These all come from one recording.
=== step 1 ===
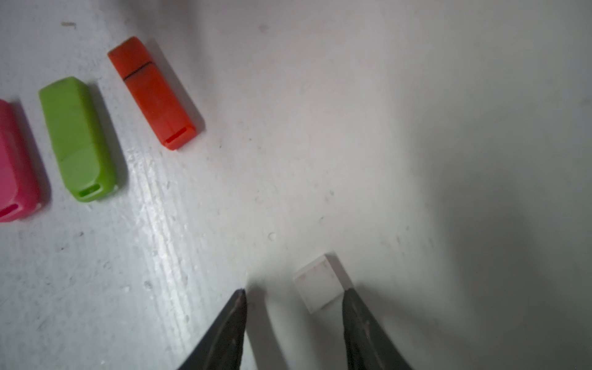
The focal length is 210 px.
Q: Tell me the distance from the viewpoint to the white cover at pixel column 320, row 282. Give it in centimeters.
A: ~9.7 centimetres
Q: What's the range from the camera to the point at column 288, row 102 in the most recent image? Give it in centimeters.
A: ~10.6 centimetres
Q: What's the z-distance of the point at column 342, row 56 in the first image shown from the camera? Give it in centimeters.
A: ~10.8 centimetres
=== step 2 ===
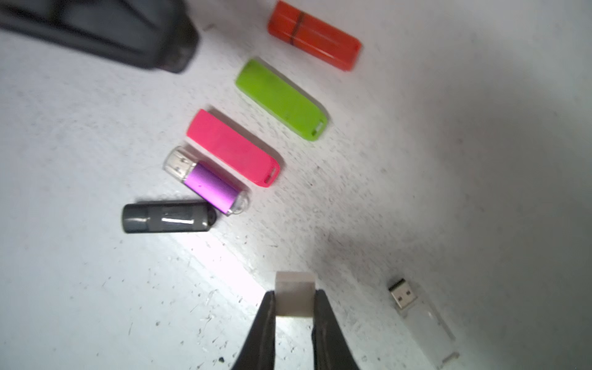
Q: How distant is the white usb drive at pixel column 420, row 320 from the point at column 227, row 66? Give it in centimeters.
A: ~19.2 centimetres
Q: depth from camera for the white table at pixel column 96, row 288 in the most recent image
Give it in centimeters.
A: ~13.3 centimetres
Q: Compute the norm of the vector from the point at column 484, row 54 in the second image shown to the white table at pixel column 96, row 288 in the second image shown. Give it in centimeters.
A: ~28.2 centimetres
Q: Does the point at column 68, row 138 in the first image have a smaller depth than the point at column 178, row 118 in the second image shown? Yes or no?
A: yes
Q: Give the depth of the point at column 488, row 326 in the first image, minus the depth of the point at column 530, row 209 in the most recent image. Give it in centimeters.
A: -3.7 centimetres
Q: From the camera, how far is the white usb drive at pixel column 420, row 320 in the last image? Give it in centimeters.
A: ~13.2 centimetres
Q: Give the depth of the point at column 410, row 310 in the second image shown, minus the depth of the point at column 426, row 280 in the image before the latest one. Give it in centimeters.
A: 3.5 centimetres
